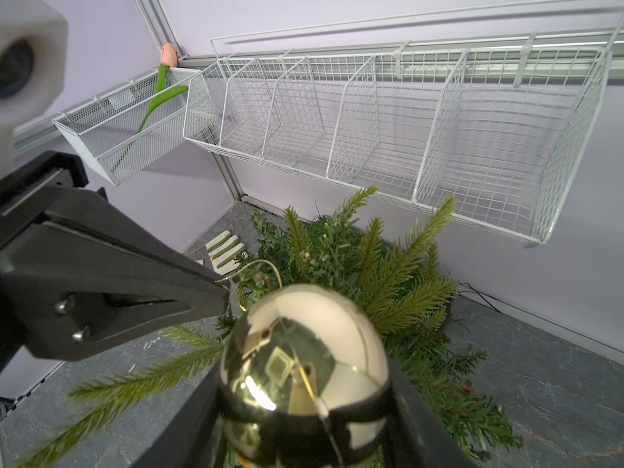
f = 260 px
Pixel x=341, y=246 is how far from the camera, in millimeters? 159 millimeters.
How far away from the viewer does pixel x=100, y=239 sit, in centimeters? 9.8 centimeters.
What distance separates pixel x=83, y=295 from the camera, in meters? 0.096 meters.
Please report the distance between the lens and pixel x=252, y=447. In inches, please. 2.6 inches.
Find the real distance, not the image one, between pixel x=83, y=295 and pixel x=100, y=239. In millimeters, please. 20 millimeters.
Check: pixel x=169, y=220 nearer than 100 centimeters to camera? Yes.
